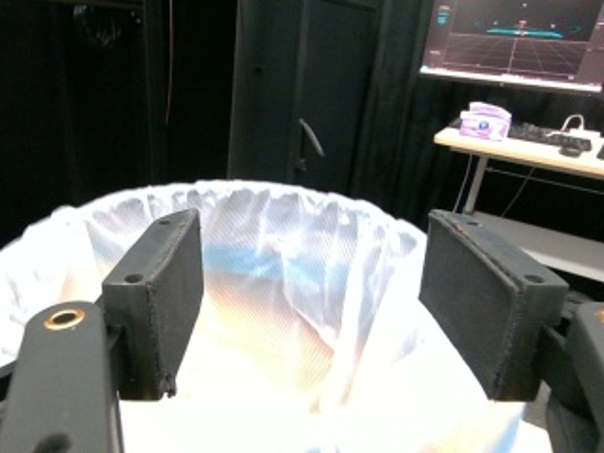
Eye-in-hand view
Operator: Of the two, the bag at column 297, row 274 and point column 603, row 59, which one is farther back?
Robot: point column 603, row 59
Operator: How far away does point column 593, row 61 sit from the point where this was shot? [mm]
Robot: I'd say 1390 mm.
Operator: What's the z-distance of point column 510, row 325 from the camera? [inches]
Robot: I'd say 2.9 in.
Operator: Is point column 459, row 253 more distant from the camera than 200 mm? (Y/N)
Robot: N
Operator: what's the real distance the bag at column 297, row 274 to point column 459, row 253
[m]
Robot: Looks like 0.225 m.
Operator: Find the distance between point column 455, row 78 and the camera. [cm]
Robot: Somewhere near 159.3 cm.
